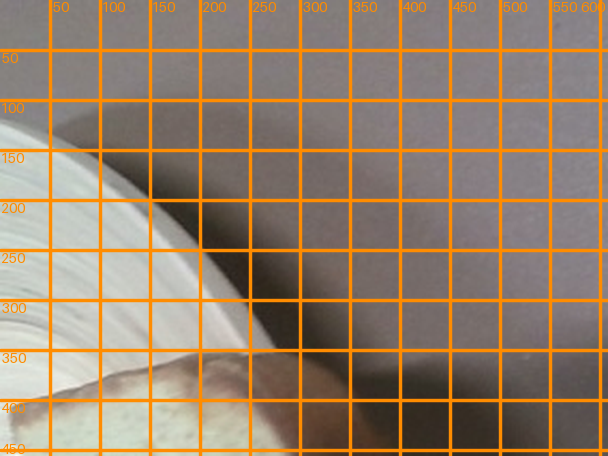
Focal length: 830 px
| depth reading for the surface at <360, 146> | 20.7 centimeters |
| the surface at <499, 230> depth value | 18.5 centimeters |
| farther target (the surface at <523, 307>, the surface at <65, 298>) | The surface at <65, 298> |
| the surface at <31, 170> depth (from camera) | 22.0 centimeters |
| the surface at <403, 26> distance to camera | 20.1 centimeters |
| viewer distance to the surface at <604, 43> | 17.2 centimeters |
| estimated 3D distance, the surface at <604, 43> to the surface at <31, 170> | 14.1 centimeters |
